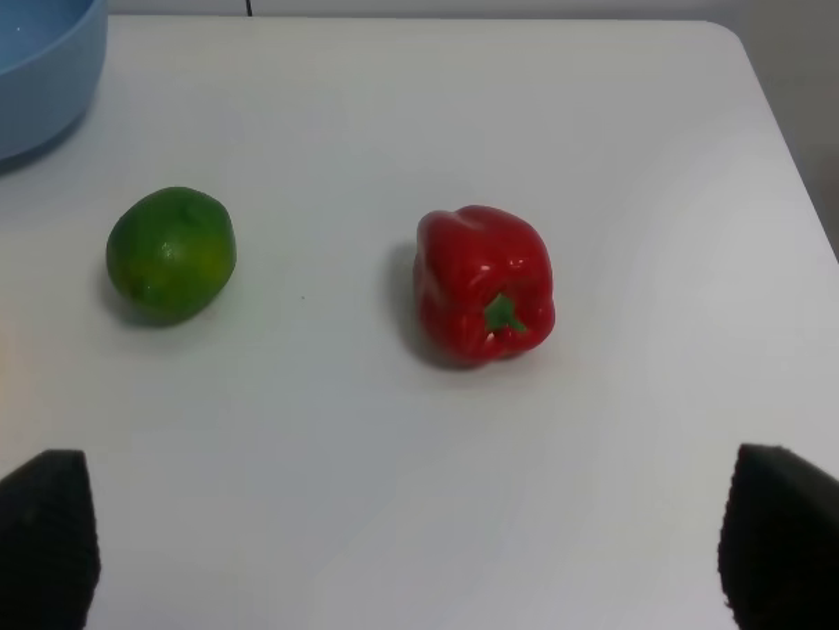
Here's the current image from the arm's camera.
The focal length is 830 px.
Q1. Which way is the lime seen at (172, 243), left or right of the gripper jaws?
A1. left

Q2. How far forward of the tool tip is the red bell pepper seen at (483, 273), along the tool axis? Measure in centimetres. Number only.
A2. 30.2

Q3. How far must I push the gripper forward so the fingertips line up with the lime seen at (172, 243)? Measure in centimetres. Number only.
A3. 32.3

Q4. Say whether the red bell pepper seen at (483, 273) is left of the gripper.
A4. No.

